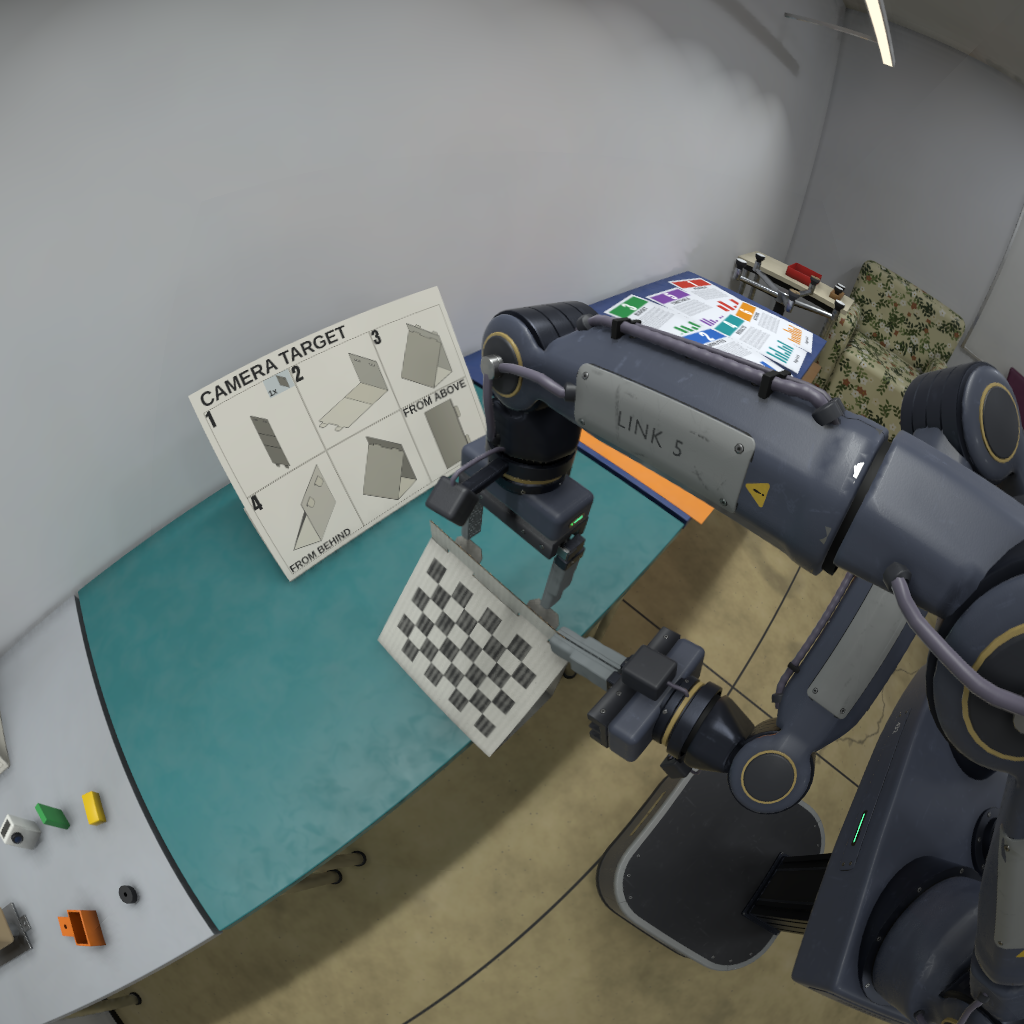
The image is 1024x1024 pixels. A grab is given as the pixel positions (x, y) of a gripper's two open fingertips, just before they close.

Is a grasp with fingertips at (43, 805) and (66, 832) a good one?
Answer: Yes

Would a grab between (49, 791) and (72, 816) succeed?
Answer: No

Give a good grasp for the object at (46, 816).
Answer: [[44, 801], [65, 835]]

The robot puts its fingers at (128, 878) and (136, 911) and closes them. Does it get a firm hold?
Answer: Yes

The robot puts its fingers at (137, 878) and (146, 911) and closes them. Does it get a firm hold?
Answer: No

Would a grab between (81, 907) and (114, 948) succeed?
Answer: No

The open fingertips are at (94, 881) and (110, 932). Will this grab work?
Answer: No

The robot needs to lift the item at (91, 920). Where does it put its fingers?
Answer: [[91, 902], [104, 953]]

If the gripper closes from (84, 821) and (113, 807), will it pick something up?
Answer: Yes

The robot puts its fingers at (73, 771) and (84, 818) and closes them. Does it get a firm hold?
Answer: No

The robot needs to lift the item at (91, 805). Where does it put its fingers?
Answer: [[92, 784], [103, 833]]

